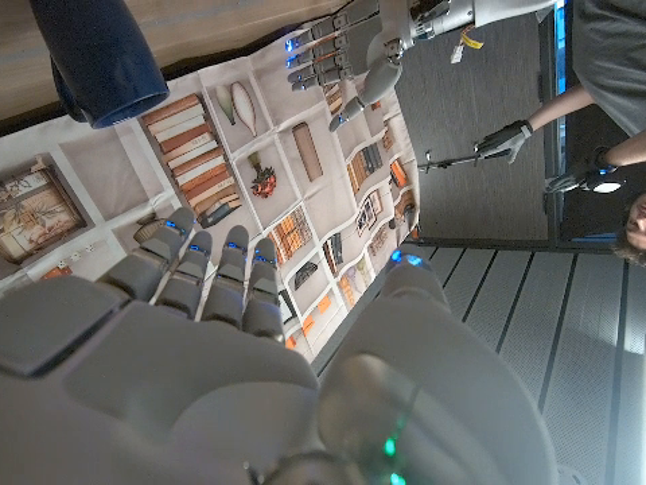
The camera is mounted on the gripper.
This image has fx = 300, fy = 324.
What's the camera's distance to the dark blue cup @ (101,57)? 22.8 cm
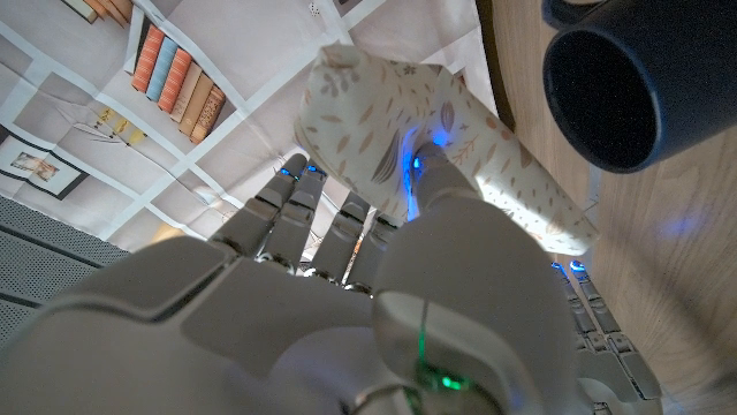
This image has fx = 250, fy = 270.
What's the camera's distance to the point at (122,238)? 57.0 cm
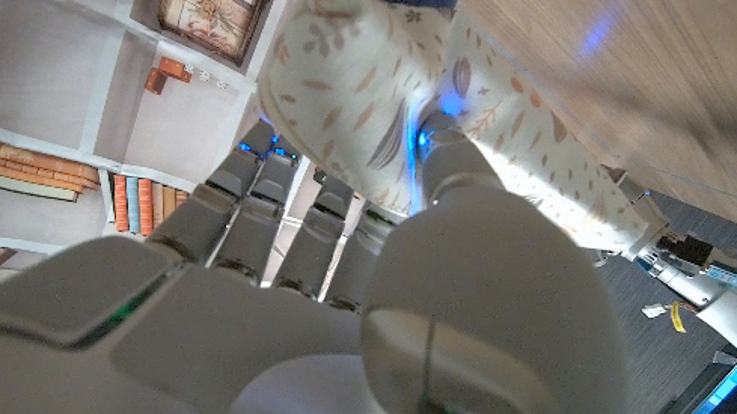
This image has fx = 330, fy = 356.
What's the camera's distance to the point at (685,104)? 37.0 cm
